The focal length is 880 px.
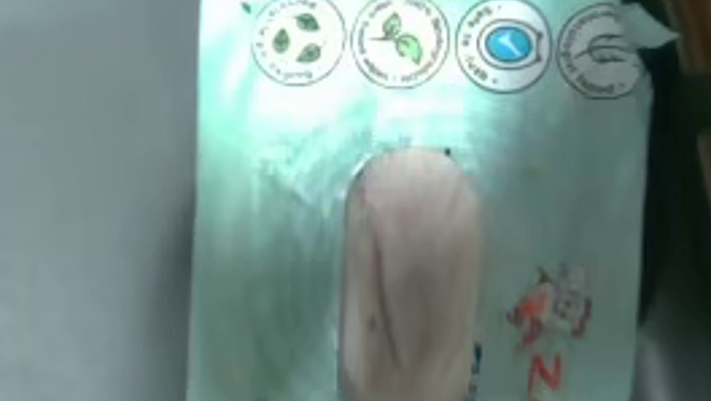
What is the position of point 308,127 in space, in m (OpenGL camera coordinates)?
(-0.007, 0.011, -0.132)

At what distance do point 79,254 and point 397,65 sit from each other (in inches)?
2.52

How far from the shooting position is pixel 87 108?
0.148m

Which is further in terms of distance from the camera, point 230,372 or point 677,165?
point 677,165

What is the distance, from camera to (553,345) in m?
0.135

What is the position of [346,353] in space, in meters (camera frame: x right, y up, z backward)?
(-0.002, -0.023, -0.133)

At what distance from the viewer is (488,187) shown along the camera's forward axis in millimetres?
131

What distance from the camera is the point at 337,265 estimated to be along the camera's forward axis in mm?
133

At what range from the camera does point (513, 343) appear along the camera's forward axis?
0.438ft

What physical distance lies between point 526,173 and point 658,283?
45 millimetres

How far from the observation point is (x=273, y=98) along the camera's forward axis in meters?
0.132

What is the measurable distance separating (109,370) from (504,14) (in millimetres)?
89

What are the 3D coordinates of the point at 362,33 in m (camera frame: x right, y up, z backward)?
(0.001, 0.025, -0.131)

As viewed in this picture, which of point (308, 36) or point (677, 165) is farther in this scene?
point (677, 165)

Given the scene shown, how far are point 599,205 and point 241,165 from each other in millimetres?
54

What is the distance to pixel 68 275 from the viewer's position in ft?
0.488

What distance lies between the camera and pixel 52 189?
0.148 metres

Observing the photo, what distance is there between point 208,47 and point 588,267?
68 mm

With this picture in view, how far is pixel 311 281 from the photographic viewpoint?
13.3 cm

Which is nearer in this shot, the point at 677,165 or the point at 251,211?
the point at 251,211
